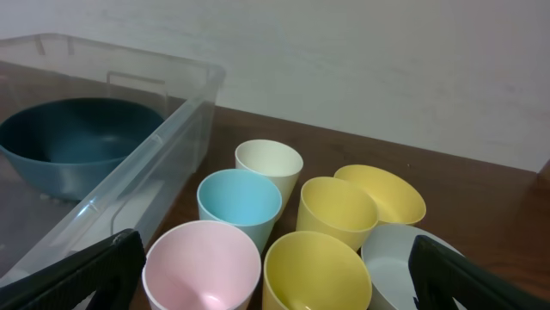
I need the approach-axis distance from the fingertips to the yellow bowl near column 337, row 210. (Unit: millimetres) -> 186
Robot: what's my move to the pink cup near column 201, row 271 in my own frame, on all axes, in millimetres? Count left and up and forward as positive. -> (61, -119, 102)
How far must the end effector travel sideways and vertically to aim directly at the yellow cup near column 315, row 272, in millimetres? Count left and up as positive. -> (-37, -120)
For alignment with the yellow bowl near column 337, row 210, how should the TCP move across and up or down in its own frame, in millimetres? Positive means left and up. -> (-71, -116)
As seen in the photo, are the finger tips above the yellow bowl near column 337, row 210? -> no
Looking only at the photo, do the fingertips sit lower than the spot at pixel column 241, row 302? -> no
